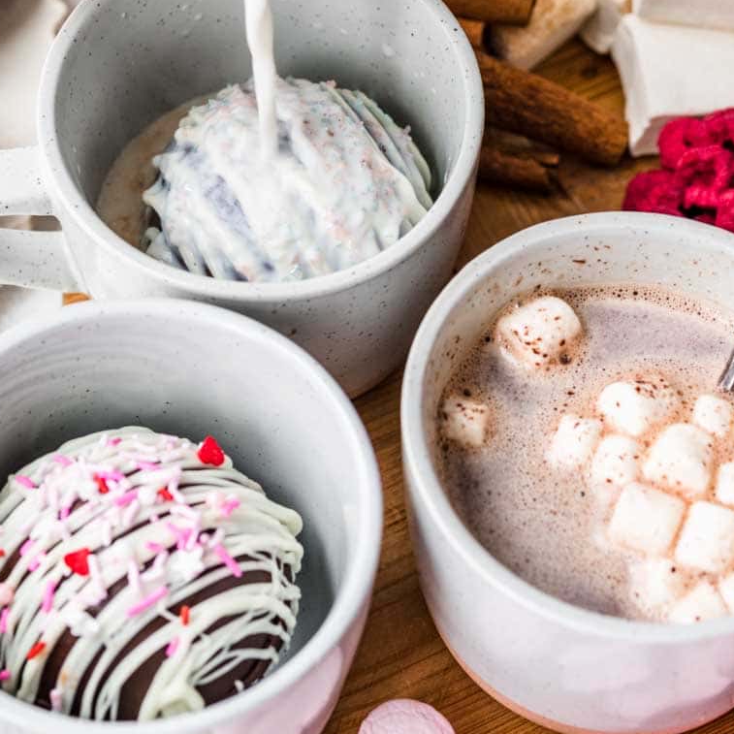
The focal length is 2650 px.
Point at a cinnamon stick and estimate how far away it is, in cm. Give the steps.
Pixel: (550, 112)
Edge pixels: (477, 60), (625, 151)
Apparent span = √((625 − 477)² + (151 − 60)²) = 174 px
True span ≈ 3.9 cm
Depth = focal length × true span / apparent span = 2650 × 3.9 / 174 = 59.4 cm
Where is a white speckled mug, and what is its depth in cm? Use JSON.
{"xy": [187, 60], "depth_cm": 57.0}
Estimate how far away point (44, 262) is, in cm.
54.8
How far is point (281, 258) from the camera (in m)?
0.526
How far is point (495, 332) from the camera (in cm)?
52.6
